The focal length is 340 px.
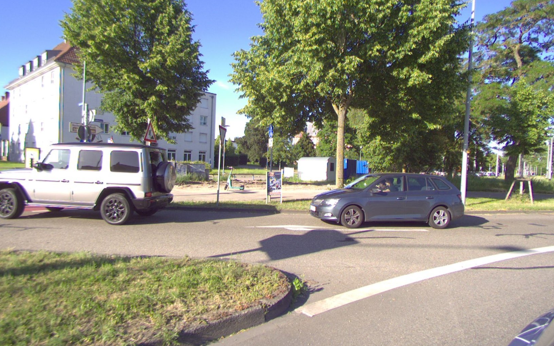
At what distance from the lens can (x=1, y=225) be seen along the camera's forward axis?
7.13 meters

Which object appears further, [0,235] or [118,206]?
[118,206]

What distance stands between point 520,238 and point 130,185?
9111 millimetres

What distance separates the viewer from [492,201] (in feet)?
52.7

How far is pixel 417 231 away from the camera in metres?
8.46

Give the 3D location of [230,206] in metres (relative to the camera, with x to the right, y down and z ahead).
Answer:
(-1.56, 1.07, 11.08)

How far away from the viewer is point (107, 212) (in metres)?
7.90

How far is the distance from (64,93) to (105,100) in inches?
965

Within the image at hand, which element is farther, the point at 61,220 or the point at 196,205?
the point at 196,205

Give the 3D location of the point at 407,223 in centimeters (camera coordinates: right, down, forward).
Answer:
(367, 136, 976)

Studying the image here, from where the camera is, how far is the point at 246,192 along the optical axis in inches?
658

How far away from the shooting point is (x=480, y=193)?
20.8 meters

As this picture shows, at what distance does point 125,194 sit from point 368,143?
22.1 metres

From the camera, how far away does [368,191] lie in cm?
891

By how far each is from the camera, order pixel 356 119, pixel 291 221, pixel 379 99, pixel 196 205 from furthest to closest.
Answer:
pixel 356 119 → pixel 379 99 → pixel 196 205 → pixel 291 221

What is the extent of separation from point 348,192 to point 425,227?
7.13ft

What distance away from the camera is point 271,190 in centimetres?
1309

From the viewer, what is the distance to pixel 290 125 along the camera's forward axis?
15.4 meters

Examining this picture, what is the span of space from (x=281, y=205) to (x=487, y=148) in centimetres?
2985

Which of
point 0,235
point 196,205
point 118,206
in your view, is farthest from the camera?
point 196,205

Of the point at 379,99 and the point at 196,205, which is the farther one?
the point at 379,99

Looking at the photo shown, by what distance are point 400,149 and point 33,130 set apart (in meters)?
46.2

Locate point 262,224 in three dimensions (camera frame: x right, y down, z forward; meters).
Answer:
(-0.39, 1.27, 8.58)
